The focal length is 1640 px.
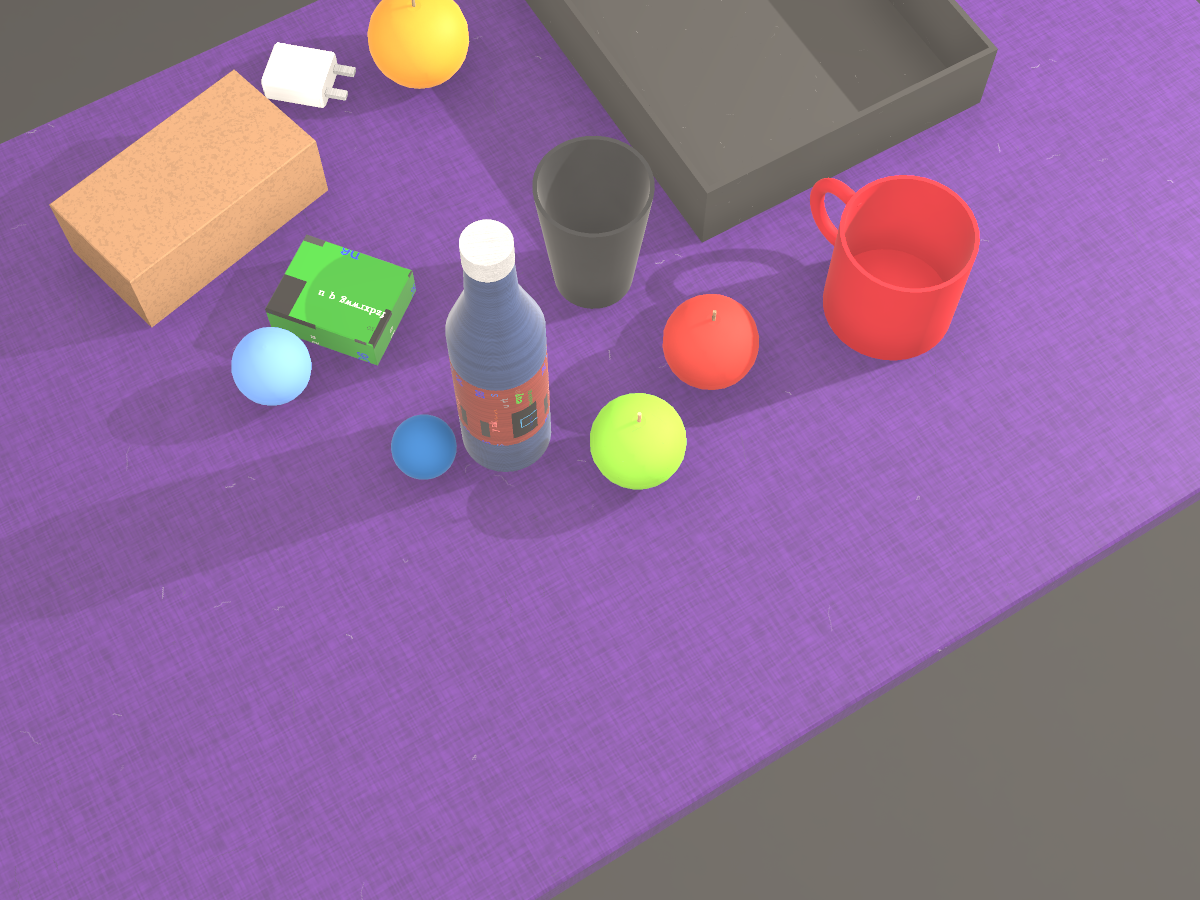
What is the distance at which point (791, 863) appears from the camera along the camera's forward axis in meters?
1.78

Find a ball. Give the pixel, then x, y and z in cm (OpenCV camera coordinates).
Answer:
(271, 366), at (-21.4, -5.4, 106.5)

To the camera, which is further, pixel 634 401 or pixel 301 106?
pixel 301 106

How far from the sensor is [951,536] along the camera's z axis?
42.03 inches

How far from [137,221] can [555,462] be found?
32.5 cm

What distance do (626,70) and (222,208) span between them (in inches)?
12.81

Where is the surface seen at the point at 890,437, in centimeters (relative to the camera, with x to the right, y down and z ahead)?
(19.5, -0.8, 109.9)

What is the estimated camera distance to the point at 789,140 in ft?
3.94

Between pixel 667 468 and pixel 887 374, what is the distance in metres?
0.18

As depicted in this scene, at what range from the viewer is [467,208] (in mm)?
1178

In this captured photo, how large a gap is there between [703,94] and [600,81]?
8.0cm

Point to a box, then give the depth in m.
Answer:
(341, 299), 1.112 m

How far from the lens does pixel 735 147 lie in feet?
3.93

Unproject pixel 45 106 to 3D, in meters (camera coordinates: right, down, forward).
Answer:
(-0.754, -0.467, 2.225)

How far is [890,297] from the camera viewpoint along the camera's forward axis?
105.4 centimetres

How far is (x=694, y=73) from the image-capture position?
1228 mm

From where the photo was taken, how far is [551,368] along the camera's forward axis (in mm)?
1121

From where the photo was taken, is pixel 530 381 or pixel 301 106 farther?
pixel 301 106

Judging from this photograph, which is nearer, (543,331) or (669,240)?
(543,331)
